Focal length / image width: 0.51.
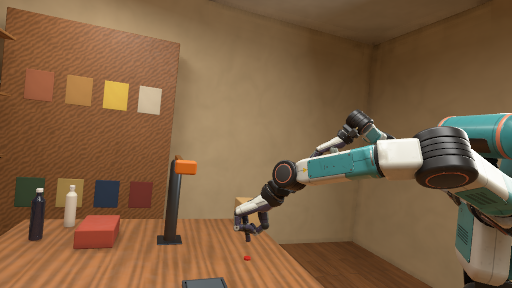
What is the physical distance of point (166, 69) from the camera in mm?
2884

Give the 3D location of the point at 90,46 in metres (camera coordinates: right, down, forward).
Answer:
(-1.616, -0.952, 2.635)

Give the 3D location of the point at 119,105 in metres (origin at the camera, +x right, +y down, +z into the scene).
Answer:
(-1.385, -0.391, 2.739)

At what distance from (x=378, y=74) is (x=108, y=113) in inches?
145.03

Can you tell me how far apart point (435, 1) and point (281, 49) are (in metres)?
1.780

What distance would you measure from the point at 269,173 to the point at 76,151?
225.7 cm

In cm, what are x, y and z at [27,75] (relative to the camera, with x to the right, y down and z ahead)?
(-209.1, -62.7, 247.0)

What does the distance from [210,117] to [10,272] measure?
2503 millimetres

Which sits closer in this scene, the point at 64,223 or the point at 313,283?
the point at 313,283

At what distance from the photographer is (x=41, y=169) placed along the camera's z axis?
8.369 feet

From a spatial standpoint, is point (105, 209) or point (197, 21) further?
point (197, 21)

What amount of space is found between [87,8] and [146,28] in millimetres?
603

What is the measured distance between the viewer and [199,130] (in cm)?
338.1

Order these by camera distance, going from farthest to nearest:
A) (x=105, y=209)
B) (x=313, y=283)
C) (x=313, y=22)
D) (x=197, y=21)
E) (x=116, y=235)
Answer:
1. (x=313, y=22)
2. (x=197, y=21)
3. (x=105, y=209)
4. (x=116, y=235)
5. (x=313, y=283)

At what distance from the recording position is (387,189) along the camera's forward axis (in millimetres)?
3734

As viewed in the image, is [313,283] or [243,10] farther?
[243,10]

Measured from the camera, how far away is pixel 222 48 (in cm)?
342.7

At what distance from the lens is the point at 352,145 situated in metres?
4.194

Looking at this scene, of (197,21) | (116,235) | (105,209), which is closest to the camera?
(116,235)

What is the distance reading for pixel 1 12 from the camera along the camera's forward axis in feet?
8.739

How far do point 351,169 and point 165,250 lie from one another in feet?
4.102

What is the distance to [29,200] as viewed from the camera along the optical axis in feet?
8.278

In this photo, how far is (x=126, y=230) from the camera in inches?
66.35
